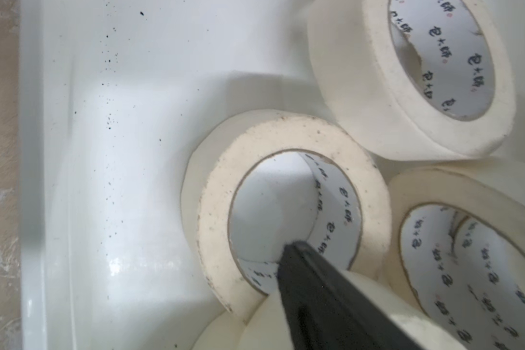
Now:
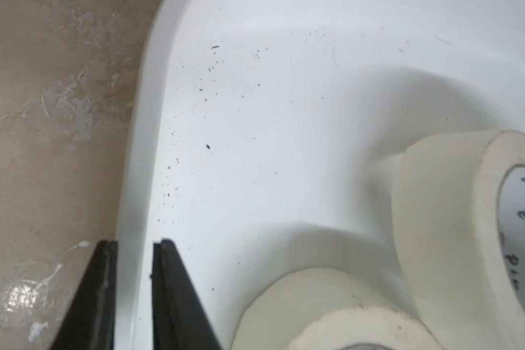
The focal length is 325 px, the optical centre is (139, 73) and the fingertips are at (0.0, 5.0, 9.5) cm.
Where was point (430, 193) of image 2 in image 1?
[333, 7]
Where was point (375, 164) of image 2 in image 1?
[299, 11]
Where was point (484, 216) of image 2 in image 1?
[375, 8]
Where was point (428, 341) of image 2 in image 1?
[345, 141]
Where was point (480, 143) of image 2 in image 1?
out of view
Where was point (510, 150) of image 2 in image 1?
out of view
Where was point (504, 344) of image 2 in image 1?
[393, 108]
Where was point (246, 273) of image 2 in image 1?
[190, 122]
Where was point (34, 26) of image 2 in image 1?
out of view
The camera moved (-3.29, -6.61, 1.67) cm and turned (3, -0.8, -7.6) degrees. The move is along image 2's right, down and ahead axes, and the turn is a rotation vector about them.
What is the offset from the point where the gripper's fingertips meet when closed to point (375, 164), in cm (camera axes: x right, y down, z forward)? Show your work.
Match in image 1: (299, 11)
Lens distortion: small, but non-square pixels can throw off triangulation
Depth by eye ≈ 20.3 cm
Right of the camera ≈ 14.8 cm
Down from the camera ≈ 5.3 cm
Offset = (right, down, depth) - fingertips = (14.8, 5.3, 20.3) - (0.0, 5.0, 9.5) = (14.8, 0.3, 10.8) cm
Between the fingers? no
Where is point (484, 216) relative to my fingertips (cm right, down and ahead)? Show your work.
Match in image 1: (375, 8)
Lens distortion: small, but non-square pixels can throw off triangulation
Depth by eye ≈ 14.5 cm
Right of the camera ≈ 15.5 cm
Down from the camera ≈ 6.0 cm
Offset = (right, down, depth) - fingertips = (15.5, 6.0, 14.5) - (0.0, 5.0, 9.5) = (15.5, 1.0, 5.0) cm
Between the fingers? no
